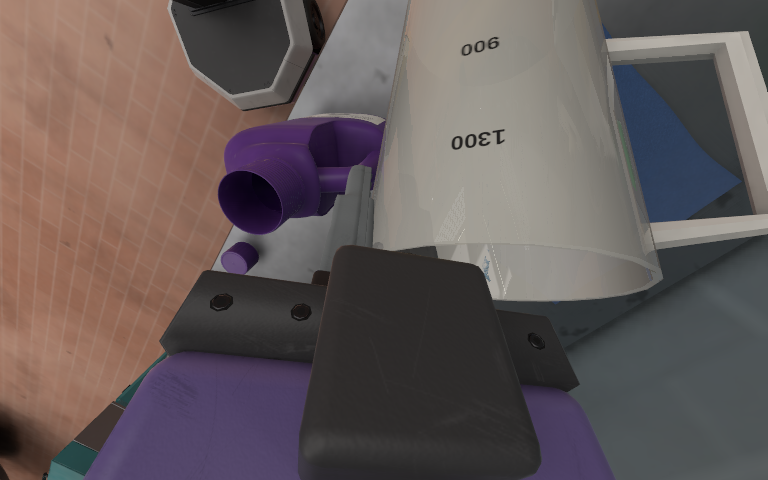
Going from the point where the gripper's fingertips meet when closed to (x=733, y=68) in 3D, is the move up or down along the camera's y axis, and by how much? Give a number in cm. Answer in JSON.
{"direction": "up", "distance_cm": 4.6}

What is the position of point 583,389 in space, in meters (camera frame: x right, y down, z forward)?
(0.359, 0.269, 0.516)

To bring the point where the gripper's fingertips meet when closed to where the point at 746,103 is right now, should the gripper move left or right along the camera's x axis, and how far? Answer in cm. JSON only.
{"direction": "right", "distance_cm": 14.8}

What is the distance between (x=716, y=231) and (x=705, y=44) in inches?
3.54

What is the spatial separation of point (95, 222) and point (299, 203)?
230.8 centimetres

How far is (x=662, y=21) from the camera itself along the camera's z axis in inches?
13.44

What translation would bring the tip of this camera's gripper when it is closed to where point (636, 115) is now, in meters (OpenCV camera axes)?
(0.342, -0.141, 0.230)

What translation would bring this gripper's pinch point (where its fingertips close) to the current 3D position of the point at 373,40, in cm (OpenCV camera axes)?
(-1.2, -24.7, 23.7)

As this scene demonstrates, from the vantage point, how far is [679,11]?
1.100ft

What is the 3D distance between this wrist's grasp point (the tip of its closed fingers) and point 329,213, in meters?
0.380

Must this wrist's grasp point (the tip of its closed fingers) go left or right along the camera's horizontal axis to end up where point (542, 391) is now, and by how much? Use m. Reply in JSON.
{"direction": "right", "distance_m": 0.039}

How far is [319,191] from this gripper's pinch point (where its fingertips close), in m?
0.118

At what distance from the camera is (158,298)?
200.9cm

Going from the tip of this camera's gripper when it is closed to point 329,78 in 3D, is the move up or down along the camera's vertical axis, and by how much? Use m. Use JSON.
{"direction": "up", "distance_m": 0.212}

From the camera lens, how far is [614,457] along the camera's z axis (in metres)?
0.423

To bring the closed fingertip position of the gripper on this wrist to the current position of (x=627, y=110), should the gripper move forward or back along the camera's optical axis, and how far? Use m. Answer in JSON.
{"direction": "forward", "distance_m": 0.229}

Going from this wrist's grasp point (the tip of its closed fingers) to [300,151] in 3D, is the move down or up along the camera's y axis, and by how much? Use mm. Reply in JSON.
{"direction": "up", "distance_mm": 49}

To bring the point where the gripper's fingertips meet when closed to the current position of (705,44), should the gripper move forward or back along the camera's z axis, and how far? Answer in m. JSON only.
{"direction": "back", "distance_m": 0.028}

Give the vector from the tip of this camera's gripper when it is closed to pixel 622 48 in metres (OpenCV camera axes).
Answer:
(0.120, -0.068, -0.015)
